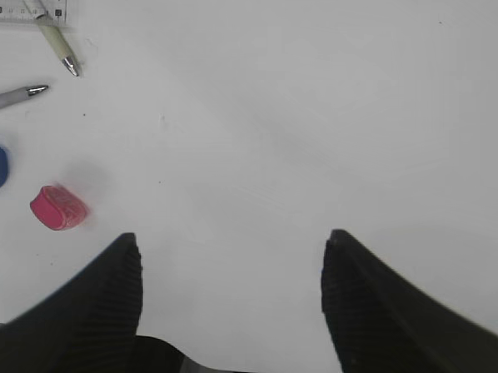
pink sharpener (x, y)	(58, 207)
